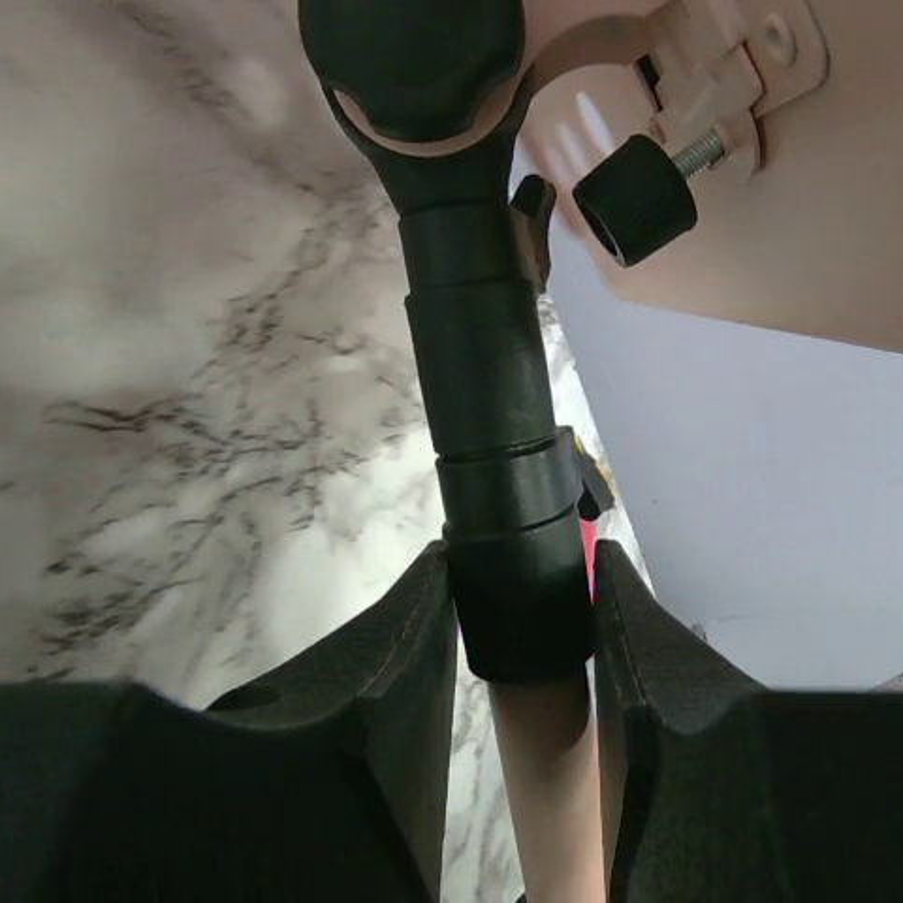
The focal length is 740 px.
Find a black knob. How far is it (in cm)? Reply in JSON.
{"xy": [418, 64], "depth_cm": 10.1}
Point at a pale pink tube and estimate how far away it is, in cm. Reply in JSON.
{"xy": [544, 723], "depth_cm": 13.5}
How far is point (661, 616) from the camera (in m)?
0.101
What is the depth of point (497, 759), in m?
0.272
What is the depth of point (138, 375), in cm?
15.8
